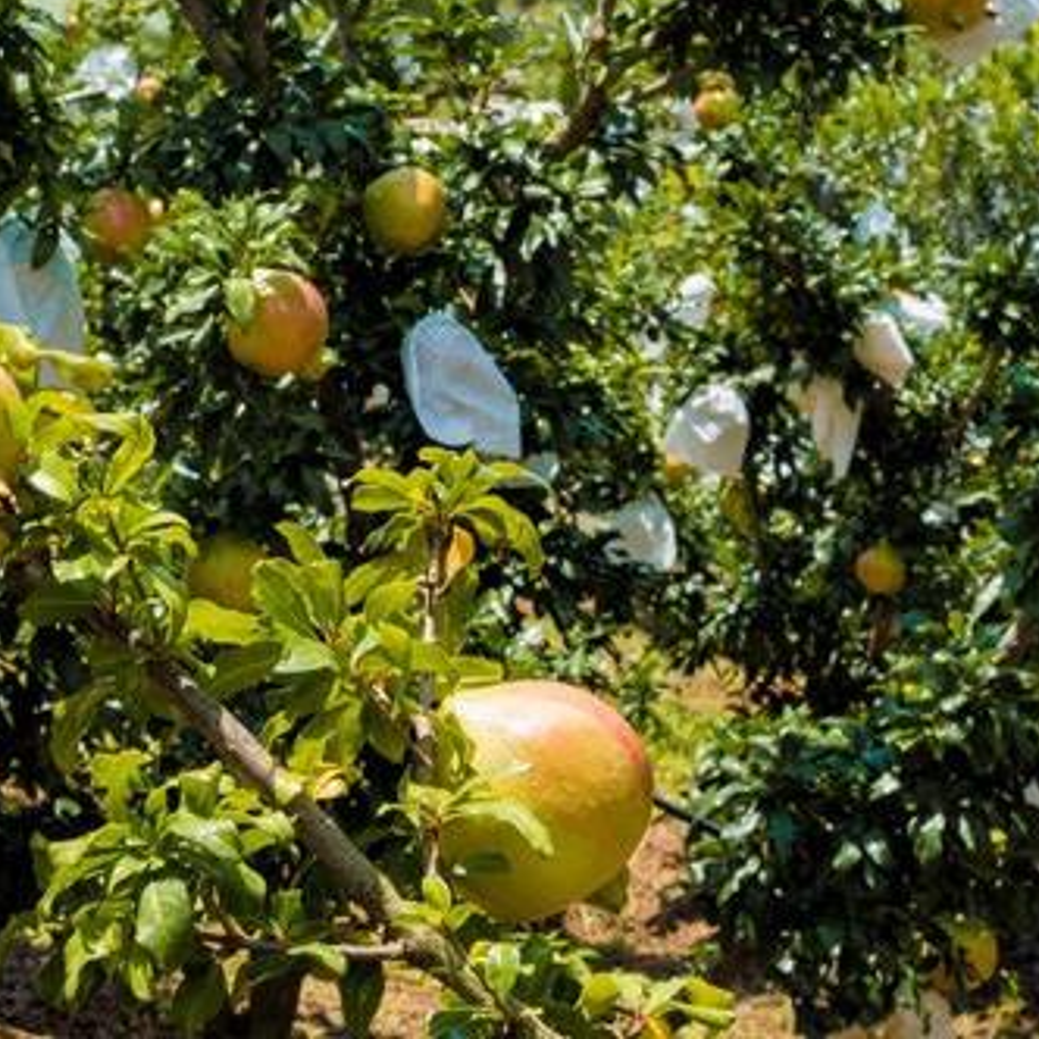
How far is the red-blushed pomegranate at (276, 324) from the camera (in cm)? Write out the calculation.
Edge pixels: (276, 270), (276, 378)
Real size ≈ 15.9 cm
Size in pixels = 378 - 270 = 108 px
Focal length ≈ 1650 px
Distance = focal length * real size / size in pixels = 1650 * 15.9 / 108 = 242.9 cm
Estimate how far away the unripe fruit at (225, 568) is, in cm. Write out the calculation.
Edge pixels: (185, 574), (252, 587)
Real size ≈ 10.5 cm
Size in pixels = sqrt((252 - 185)^2 + (587 - 574)^2) = 68 px
Distance = focal length * real size / size in pixels = 1650 * 10.5 / 68 = 254.8 cm
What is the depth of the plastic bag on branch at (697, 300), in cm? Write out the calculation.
Edge pixels: (695, 272), (695, 329)
Real size ≈ 14.9 cm
Size in pixels = 329 - 272 = 57 px
Distance = focal length * real size / size in pixels = 1650 * 14.9 / 57 = 431.3 cm
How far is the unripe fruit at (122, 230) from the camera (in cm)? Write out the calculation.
Edge pixels: (118, 190), (118, 261)
Real size ≈ 14.7 cm
Size in pixels = 261 - 190 = 71 px
Distance = focal length * real size / size in pixels = 1650 * 14.7 / 71 = 341.6 cm
